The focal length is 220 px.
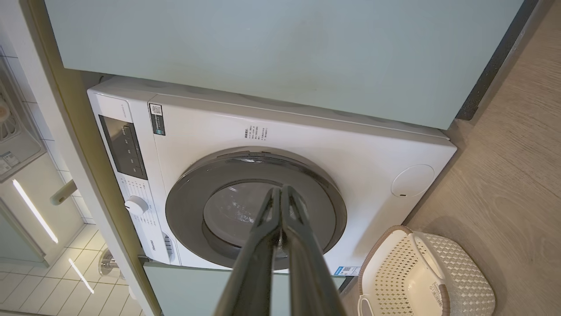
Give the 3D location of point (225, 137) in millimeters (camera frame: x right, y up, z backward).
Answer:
(-113, 44, -454)

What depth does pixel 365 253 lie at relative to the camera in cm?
74.5

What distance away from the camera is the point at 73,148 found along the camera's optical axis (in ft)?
1.501

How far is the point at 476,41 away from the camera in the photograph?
1.235 feet

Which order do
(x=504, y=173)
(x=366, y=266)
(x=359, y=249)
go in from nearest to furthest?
(x=504, y=173) → (x=366, y=266) → (x=359, y=249)

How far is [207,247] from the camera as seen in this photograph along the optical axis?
0.646 m

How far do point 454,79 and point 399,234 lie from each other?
0.368 m

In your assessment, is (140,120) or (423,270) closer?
(140,120)

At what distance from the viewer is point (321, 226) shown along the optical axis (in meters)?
0.590

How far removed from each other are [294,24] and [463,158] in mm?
511

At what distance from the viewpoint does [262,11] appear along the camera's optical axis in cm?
34.2

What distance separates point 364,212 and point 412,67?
0.394m

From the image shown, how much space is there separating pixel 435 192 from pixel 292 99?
483 millimetres

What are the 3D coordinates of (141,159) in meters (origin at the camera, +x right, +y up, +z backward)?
(-0.325, -0.004, -0.504)

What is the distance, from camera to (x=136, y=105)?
427 mm

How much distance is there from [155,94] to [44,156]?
1.139 metres

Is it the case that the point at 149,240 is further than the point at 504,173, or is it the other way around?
the point at 149,240

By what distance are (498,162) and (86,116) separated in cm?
89.0

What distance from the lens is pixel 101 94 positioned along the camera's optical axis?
1.385ft

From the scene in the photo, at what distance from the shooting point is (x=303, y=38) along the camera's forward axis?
365 millimetres

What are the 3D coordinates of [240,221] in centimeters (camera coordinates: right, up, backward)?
(-11.7, -19.2, -65.0)

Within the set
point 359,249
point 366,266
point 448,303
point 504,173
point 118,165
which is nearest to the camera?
point 448,303
